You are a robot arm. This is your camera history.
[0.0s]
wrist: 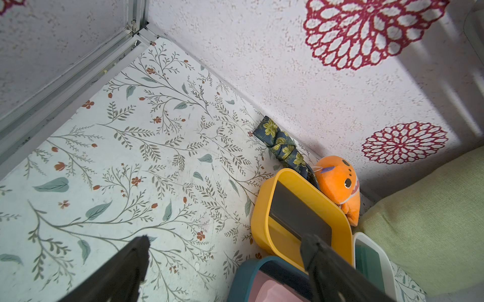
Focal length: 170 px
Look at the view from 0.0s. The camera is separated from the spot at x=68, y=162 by 23.7 cm.
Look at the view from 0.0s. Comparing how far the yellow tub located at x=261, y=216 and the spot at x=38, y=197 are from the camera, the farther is the yellow tub located at x=261, y=216.
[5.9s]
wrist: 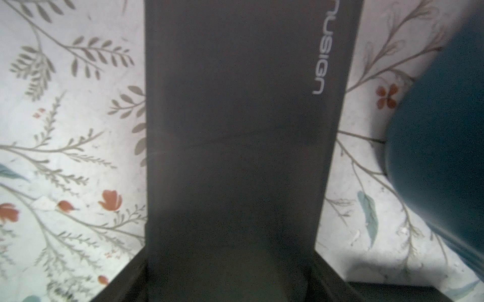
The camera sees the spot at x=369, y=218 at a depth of 9.3 cm.
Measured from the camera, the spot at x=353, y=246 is 9.6 cm away.
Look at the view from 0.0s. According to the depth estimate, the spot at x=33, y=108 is 26.6 cm from the camera.
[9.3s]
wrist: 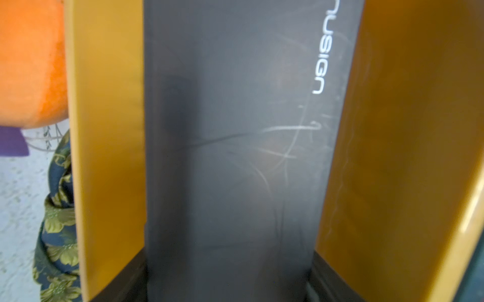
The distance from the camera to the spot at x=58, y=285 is 14.2 cm.
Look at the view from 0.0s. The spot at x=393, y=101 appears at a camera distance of 38.9 cm.
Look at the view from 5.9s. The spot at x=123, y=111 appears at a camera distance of 8.3 cm.
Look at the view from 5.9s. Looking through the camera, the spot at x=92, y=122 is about 8.4 cm away.
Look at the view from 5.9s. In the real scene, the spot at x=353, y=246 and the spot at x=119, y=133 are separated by 14.0 cm, point to point.
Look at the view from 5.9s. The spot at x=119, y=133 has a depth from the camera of 8.5 cm.
